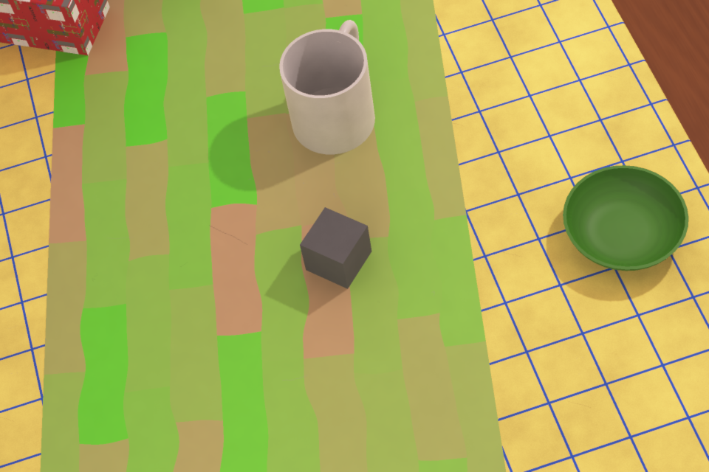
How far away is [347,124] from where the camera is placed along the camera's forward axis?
4.317 ft

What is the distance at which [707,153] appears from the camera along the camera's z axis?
2120mm

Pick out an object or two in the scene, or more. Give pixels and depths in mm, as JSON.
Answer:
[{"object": "cube", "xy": [336, 248], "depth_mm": 1241}, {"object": "bowl", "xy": [625, 217], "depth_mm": 1277}]

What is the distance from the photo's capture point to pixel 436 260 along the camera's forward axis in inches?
50.24

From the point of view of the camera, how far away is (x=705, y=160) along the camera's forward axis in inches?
83.19

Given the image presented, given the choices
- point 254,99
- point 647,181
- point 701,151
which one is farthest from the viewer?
point 701,151

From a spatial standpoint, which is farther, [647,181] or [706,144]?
[706,144]

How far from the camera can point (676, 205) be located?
1.261 metres

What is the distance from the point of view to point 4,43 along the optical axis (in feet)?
4.811

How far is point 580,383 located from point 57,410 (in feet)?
1.502

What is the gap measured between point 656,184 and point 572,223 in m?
0.087

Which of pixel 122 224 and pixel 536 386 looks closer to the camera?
pixel 536 386

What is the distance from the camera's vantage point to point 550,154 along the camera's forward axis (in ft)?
4.353

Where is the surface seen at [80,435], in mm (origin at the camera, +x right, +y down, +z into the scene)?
(-239, 174, 1217)

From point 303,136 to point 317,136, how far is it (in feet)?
0.062

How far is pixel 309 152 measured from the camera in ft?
4.443

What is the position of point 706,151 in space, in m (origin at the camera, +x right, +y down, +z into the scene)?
(0.535, -0.128, 2.121)

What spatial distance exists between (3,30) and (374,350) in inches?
21.15
